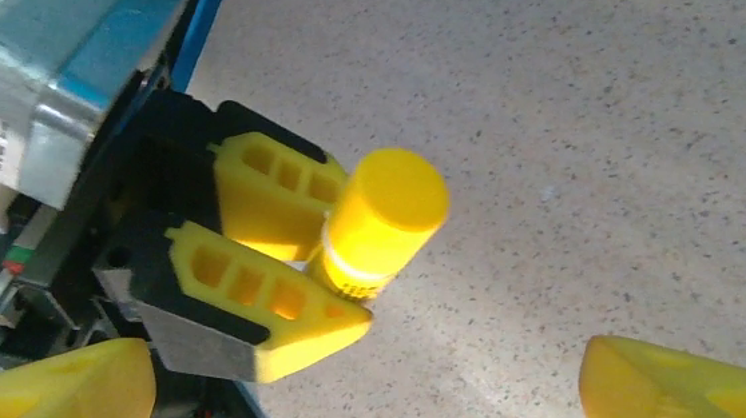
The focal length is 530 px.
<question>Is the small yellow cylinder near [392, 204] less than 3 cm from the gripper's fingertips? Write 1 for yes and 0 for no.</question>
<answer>0</answer>
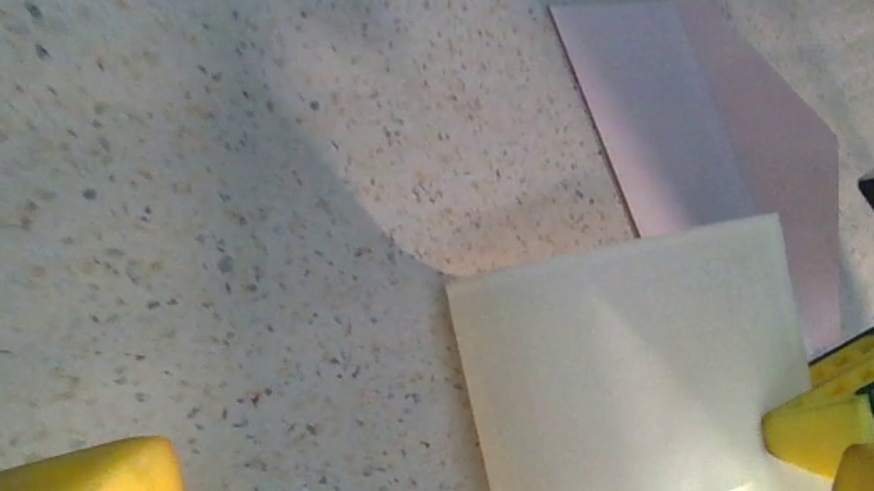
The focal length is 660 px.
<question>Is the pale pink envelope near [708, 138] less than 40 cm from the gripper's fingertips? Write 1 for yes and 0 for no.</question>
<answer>1</answer>
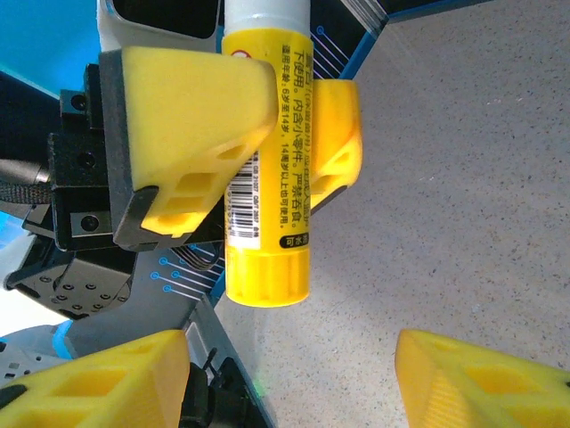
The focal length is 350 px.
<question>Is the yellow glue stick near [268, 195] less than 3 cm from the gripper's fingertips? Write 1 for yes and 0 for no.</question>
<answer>0</answer>
